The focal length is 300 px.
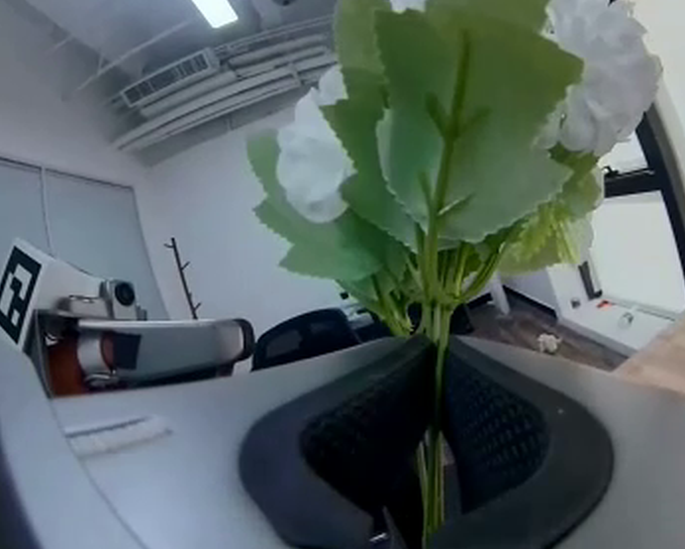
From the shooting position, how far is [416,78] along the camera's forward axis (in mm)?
63

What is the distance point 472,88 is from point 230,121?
341.0 centimetres

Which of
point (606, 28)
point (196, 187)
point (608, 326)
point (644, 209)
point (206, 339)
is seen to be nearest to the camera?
point (606, 28)

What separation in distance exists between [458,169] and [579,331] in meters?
2.121

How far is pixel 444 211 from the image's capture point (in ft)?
0.267

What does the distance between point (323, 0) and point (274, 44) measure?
58.9 centimetres

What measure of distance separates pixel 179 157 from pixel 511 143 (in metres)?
3.550

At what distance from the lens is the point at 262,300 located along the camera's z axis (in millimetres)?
2962

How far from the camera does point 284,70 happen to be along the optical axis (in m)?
2.280

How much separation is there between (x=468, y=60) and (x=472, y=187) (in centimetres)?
3.5

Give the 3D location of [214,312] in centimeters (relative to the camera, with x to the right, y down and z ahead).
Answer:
(-120.0, 37.7, 298.1)

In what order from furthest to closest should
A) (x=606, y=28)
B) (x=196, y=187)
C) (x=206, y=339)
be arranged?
(x=196, y=187)
(x=206, y=339)
(x=606, y=28)

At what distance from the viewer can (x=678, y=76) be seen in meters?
0.486

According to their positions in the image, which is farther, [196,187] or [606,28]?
[196,187]

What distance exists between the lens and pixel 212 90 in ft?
7.717

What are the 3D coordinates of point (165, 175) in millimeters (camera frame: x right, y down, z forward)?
(-1864, -892, 2966)

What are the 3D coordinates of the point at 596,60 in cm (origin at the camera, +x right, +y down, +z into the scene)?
(8.4, -7.0, 5.9)

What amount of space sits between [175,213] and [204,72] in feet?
4.539

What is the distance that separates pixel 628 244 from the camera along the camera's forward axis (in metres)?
1.186

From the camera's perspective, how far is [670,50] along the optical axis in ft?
1.496

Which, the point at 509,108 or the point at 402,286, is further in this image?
the point at 402,286

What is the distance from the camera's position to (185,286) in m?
2.904

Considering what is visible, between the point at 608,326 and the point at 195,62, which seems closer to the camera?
the point at 608,326
